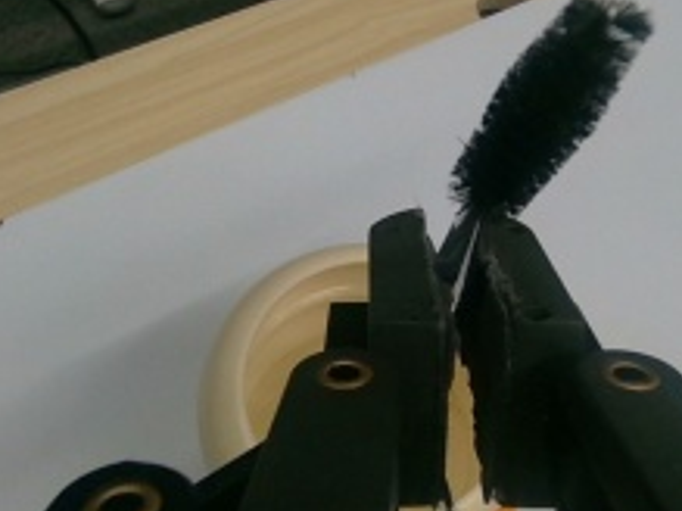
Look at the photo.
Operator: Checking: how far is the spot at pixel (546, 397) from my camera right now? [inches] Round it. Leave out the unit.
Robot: 3
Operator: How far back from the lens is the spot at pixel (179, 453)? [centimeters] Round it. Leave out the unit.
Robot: 28
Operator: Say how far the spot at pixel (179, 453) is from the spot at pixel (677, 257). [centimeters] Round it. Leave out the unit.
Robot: 26
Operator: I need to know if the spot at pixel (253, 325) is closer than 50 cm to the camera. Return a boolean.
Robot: true
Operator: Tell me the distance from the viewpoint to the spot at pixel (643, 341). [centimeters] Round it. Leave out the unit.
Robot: 32
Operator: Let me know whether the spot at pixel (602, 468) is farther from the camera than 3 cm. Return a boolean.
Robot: true
